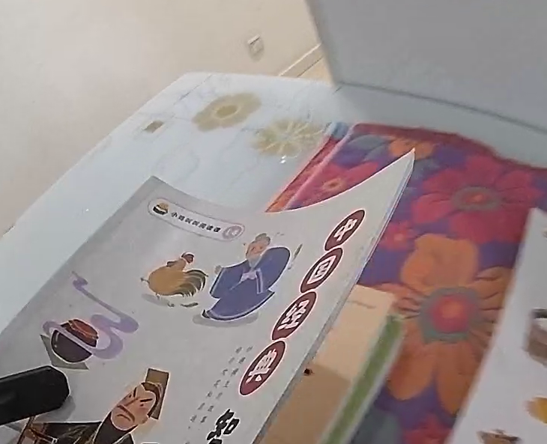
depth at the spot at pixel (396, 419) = 23.1 centimeters
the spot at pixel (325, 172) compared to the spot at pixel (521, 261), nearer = The spot at pixel (521, 261)
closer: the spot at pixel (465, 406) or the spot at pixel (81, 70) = The spot at pixel (465, 406)
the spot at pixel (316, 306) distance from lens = 12.7 centimeters
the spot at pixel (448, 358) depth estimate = 24.9 centimeters
